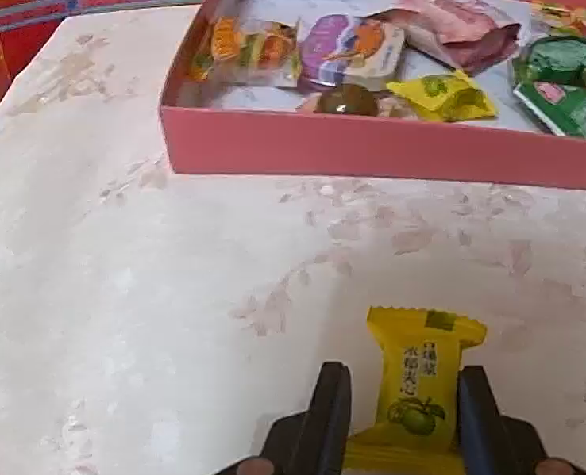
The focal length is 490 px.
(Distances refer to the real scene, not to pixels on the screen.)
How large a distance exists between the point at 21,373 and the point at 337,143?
13.9cm

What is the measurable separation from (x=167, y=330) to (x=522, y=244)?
5.22 inches

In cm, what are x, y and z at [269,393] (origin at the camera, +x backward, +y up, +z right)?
(-13.9, -4.6, -0.8)

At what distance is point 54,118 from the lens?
0.22 metres

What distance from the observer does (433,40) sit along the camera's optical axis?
0.731 ft

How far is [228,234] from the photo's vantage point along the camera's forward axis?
175 mm

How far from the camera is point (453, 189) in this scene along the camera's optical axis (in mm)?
187

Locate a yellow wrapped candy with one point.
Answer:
(419, 384)

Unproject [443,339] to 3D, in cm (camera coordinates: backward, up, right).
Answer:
(-11.7, -2.6, 3.8)

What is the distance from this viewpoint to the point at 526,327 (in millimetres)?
148

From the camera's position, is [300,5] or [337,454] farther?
[300,5]

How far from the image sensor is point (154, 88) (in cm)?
23.4

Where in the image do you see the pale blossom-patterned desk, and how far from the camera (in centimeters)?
[98,307], 15.7 centimeters

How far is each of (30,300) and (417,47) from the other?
21.9 cm

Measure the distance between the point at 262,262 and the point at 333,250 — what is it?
0.03 meters

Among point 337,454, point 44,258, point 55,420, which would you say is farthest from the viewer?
point 44,258

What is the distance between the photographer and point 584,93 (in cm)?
18.2

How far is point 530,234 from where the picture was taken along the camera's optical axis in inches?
6.81

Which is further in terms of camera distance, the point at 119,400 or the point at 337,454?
the point at 119,400
